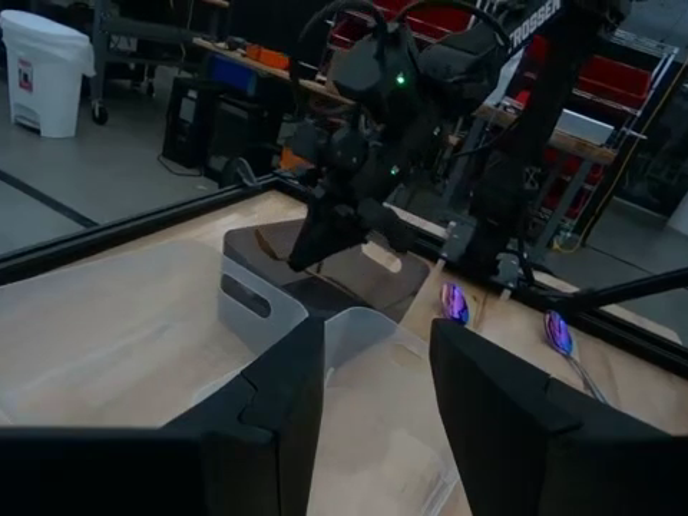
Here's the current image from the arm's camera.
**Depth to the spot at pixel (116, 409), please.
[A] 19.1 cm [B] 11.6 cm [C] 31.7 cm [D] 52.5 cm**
C

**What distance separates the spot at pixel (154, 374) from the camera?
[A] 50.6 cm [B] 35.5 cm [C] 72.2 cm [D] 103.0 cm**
B

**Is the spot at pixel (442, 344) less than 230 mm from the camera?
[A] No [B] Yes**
B

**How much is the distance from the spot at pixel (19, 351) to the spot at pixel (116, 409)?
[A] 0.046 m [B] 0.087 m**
B

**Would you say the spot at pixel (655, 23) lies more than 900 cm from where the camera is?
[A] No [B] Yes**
A

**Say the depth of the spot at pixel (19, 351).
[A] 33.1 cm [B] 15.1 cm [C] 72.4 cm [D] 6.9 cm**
A

